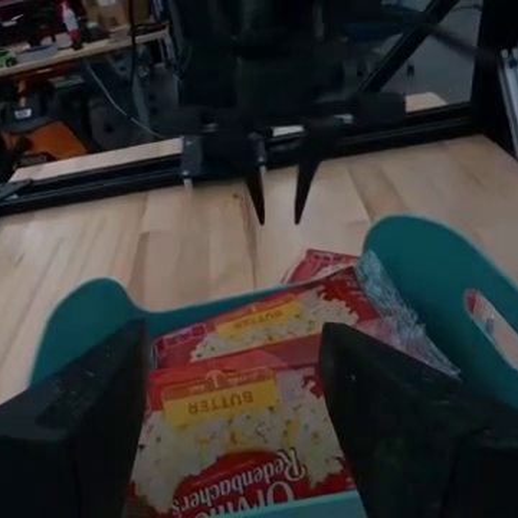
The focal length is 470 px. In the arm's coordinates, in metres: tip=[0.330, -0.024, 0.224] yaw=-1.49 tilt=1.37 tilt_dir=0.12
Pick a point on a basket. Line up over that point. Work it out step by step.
Basket: pixel (436, 266)
Where the gripper would land: below the picture
Offset right in the picture ≈ 0.127 m
Offset up in the picture ≈ 0.178 m
Picture right, in the arm's axes = (cos(yaw), sin(yaw)) = (cos(-1.49), sin(-1.49)) = (0.081, -0.997)
Picture up, in the arm's axes = (-sin(yaw), cos(yaw)) = (0.997, 0.081)
Move = offset right * picture right + offset up * picture up = 0.127 * (0.081, -0.997) + 0.178 * (0.997, 0.081) = (0.188, -0.112) m
Target = tip + move = (0.330, -0.024) + (0.188, -0.112) = (0.518, -0.136) m
Distance to move = sqrt(0.188^2 + (-0.112)^2) = 0.219 m
Lined up already (within 0.02 m)? 0.219 >= 0.02, so no
